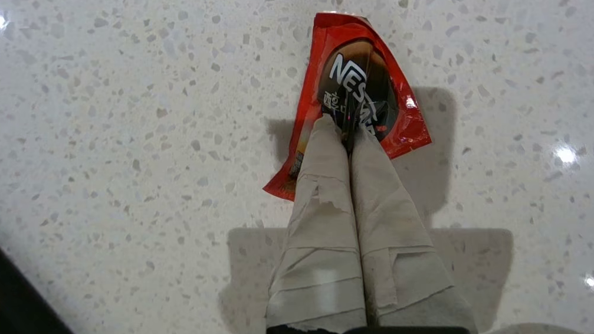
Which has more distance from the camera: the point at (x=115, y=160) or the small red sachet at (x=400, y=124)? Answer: The point at (x=115, y=160).
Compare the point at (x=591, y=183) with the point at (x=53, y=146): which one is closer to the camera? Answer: The point at (x=591, y=183).
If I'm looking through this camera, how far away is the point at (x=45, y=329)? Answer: 0.18 m.
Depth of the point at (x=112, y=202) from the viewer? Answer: 0.15 m.
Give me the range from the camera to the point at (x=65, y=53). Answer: 0.13 m.
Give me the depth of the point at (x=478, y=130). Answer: 0.12 m.
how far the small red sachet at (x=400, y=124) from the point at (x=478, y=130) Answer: 0.03 m.
